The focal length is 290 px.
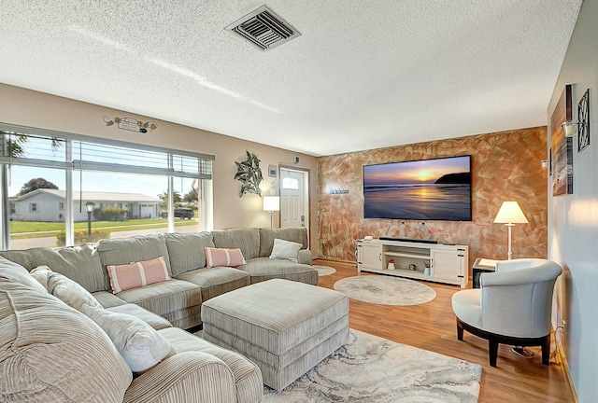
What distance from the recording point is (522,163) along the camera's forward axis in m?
4.29

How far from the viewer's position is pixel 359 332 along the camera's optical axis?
112 inches

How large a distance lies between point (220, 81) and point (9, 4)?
1.34 metres

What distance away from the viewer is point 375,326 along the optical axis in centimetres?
301

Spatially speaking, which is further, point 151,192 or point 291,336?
point 151,192

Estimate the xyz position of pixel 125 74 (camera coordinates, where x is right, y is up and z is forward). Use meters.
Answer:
(-1.45, 1.07, 2.45)

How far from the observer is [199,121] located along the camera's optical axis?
3.85 metres

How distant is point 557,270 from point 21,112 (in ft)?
15.5

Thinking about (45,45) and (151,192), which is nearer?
(45,45)

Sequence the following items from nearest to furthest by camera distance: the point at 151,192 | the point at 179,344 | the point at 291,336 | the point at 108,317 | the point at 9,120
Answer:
the point at 108,317 → the point at 179,344 → the point at 291,336 → the point at 9,120 → the point at 151,192

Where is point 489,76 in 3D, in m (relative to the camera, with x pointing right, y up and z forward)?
(1.63, 1.08, 2.51)

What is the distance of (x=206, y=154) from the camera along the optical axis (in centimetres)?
432

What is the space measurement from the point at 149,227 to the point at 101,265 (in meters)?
1.00

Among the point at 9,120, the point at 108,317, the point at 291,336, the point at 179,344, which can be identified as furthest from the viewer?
the point at 9,120

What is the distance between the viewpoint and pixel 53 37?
6.30ft

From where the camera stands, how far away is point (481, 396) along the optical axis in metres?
1.94

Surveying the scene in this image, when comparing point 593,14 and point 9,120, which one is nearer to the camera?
point 593,14

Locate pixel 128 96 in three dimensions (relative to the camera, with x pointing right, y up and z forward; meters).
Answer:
(-1.72, 1.06, 2.95)

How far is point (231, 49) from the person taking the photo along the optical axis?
81.7 inches

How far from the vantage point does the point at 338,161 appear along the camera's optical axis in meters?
6.31

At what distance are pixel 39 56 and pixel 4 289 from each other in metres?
1.95

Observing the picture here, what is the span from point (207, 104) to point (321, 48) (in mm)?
1610

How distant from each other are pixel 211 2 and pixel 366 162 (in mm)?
4669
